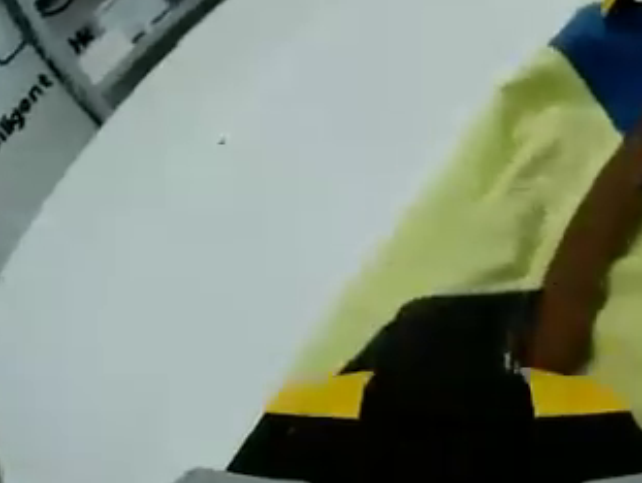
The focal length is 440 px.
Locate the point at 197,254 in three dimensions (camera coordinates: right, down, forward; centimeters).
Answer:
(-9.4, 1.2, 32.3)

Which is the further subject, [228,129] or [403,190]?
[228,129]

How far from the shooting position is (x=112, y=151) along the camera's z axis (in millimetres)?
657

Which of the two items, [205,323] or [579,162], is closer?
[579,162]

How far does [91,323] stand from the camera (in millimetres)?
370

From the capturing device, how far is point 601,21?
0.162 m

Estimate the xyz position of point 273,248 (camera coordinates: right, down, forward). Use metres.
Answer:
(-0.030, 0.005, 0.276)

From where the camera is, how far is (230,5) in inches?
34.53

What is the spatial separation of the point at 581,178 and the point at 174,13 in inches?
85.38

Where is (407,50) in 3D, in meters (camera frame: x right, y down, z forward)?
(0.067, -0.156, 0.330)

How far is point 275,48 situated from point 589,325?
47.8 centimetres

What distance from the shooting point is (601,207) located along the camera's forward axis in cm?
14.5

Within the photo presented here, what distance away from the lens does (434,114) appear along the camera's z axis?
0.862 feet

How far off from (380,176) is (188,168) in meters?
0.240

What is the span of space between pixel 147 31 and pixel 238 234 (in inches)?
75.63

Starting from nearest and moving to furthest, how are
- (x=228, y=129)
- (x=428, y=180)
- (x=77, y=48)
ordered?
(x=428, y=180), (x=228, y=129), (x=77, y=48)

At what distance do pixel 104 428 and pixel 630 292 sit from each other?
340 mm

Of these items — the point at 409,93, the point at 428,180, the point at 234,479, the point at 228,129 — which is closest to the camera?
the point at 234,479

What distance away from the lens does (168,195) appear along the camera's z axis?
415 millimetres

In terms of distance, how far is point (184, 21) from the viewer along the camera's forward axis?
2212 mm

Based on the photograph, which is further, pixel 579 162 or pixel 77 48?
pixel 77 48

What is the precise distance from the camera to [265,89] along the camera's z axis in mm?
437

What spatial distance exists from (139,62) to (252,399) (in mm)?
2371
